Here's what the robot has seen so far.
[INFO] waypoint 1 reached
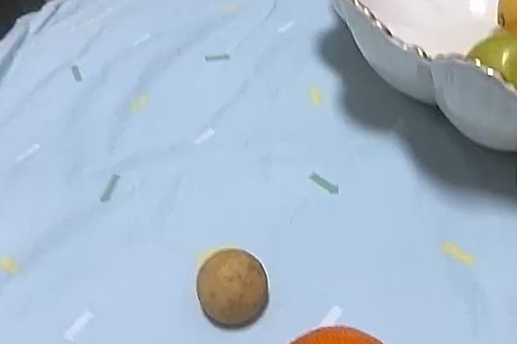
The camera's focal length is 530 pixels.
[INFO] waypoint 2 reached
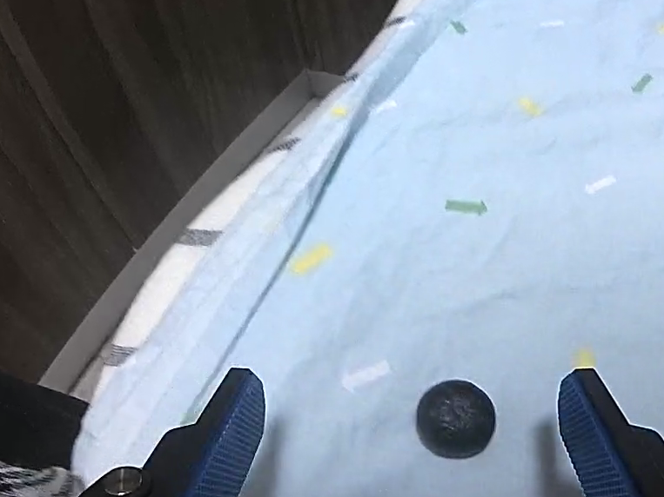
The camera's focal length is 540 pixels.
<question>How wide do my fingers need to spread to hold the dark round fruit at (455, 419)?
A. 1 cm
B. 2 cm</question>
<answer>B</answer>
